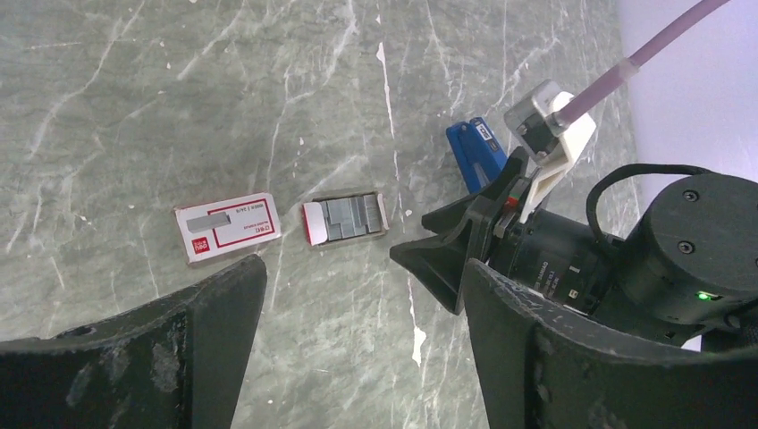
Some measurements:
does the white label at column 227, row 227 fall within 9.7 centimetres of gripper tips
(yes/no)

no

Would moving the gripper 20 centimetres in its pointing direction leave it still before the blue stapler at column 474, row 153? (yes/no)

yes

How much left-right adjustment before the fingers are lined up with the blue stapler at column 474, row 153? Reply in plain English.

That's 10.9 centimetres to the right.

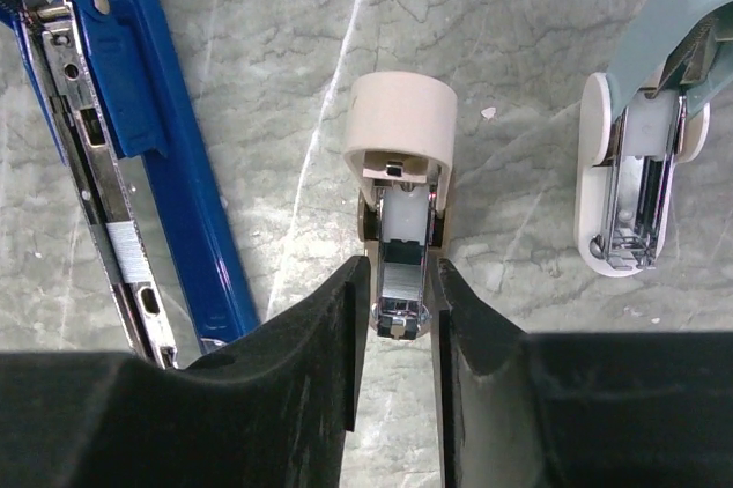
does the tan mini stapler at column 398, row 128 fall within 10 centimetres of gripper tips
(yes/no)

yes

